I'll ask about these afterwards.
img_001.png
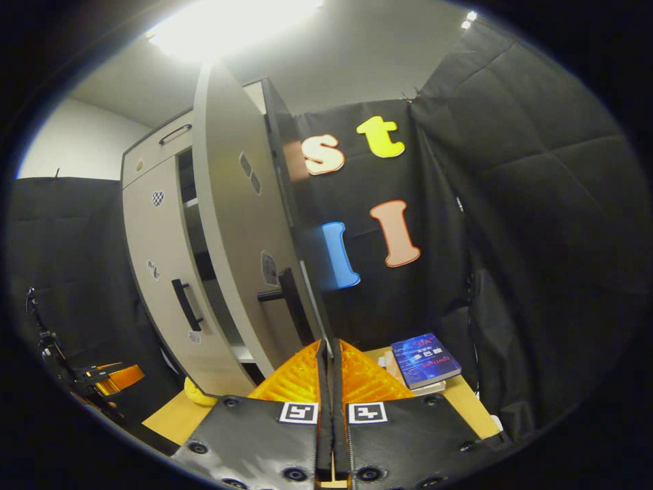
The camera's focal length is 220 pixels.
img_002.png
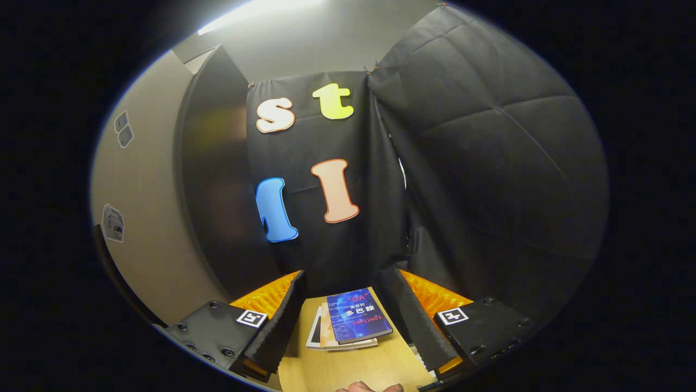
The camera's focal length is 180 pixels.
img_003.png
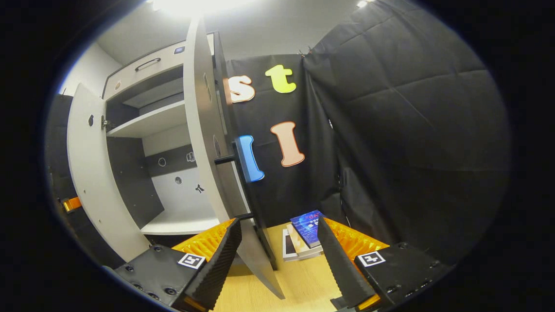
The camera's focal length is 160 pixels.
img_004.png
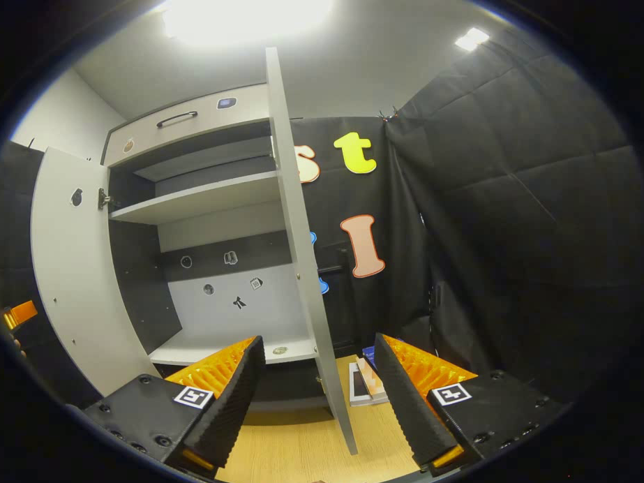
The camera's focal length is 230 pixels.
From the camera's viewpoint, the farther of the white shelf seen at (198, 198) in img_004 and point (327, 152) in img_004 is point (327, 152) in img_004.
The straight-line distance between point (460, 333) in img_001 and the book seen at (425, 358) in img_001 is 44.0 cm.
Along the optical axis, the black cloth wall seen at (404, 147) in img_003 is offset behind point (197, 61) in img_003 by 33.4 cm.
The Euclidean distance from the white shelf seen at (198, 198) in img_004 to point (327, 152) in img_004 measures 78.2 cm.
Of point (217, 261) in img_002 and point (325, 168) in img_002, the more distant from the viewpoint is point (325, 168) in img_002.
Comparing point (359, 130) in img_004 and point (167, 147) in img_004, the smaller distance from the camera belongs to point (167, 147) in img_004.
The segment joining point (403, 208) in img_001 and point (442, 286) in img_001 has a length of 44.6 cm.
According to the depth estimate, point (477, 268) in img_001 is 78.0 cm from the camera.
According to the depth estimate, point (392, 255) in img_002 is 80.9 cm from the camera.
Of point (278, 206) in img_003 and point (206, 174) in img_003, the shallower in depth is point (206, 174) in img_003.
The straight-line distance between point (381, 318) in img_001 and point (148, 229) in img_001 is 97.0 cm.
